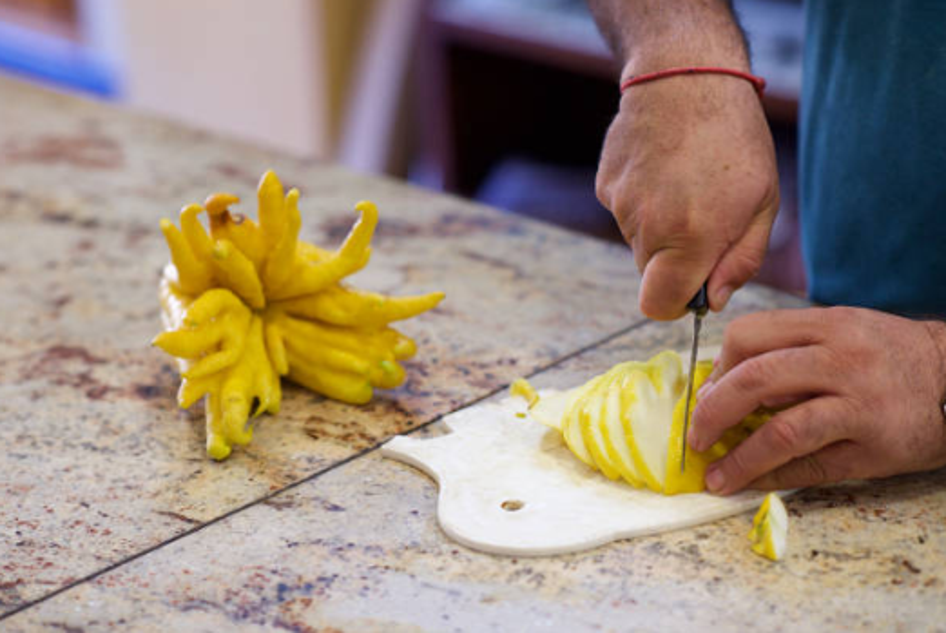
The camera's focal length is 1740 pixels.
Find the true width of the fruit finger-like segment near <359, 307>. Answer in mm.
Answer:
18 mm
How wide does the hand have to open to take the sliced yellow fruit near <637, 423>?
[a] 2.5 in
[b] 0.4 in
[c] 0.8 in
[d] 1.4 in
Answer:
a
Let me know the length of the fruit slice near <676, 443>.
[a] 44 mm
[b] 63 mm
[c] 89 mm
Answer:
b
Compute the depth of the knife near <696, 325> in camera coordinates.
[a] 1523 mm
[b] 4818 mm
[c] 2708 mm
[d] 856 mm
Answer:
d
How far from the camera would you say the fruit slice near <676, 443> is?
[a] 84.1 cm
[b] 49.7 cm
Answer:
a
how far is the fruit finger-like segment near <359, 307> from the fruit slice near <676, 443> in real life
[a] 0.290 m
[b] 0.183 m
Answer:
b
